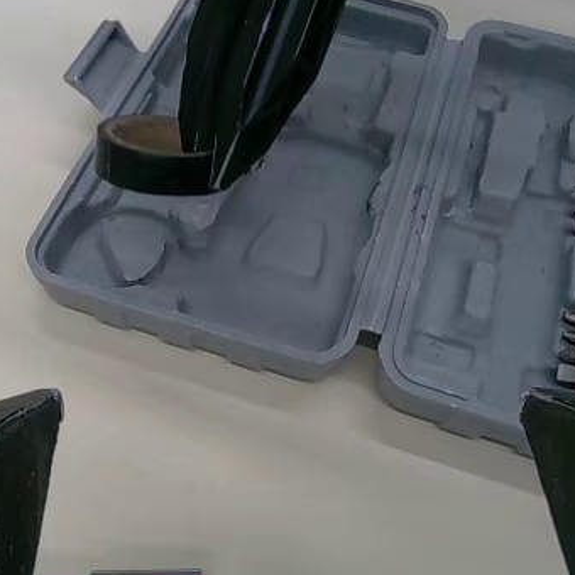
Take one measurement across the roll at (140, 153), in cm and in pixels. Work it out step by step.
True size ≈ 3.2 cm
Edges: (97, 152), (212, 157)
Size in the image = √((212 − 97)² + (157 − 152)²) = 115 px
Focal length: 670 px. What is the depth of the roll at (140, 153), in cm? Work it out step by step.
Distance from the camera = focal length × true size ÷ size in the image = 670 × 3.2 ÷ 115 = 18.6 cm
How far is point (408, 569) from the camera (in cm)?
20.3
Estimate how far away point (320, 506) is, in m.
0.211
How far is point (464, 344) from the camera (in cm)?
23.2
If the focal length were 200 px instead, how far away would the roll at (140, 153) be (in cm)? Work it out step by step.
Distance from the camera = focal length × true size ÷ size in the image = 200 × 3.2 ÷ 115 = 5.6 cm
